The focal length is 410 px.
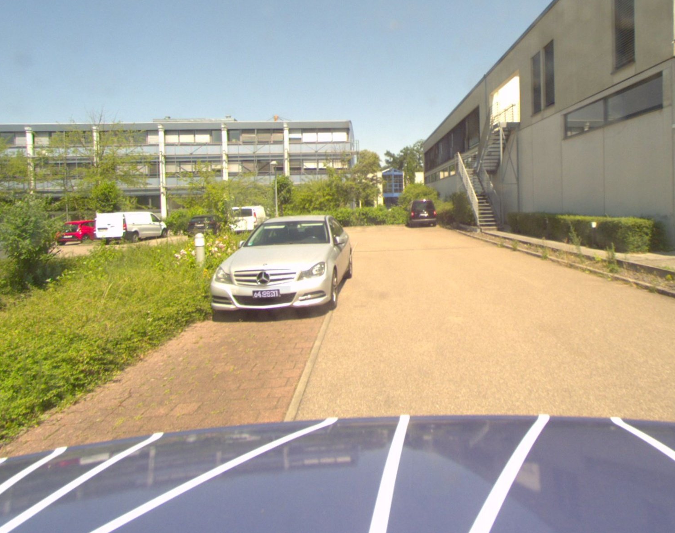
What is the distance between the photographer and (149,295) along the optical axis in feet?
23.2

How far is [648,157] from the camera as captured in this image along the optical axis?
30.8 ft

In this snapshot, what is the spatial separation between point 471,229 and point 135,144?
36.0 meters

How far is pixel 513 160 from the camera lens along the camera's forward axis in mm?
19286

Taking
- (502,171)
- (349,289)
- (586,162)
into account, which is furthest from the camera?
(502,171)

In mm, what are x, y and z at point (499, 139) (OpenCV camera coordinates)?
(9167, -7065, 21263)

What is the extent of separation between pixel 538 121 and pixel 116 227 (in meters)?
23.8

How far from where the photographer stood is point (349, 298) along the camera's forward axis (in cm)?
786

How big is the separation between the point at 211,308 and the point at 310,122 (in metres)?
37.5

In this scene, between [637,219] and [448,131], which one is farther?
[448,131]

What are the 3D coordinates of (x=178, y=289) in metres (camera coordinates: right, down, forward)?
(-2.42, 0.31, 7.12)

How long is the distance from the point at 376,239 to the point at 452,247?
6.22 metres

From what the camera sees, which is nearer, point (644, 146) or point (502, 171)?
point (644, 146)

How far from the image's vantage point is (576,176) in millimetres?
13223

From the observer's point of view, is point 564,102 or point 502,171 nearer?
point 564,102

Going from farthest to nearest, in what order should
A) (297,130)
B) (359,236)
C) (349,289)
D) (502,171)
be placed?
(297,130) > (359,236) > (502,171) > (349,289)

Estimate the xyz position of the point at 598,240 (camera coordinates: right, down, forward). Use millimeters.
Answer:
(7134, -666, 10207)

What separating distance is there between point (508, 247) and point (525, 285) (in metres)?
6.25

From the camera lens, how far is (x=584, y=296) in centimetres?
680

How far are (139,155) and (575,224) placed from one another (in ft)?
136

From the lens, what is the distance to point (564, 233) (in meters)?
12.0

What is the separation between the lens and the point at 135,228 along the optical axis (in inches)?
1071

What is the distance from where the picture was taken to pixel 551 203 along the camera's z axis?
15404mm
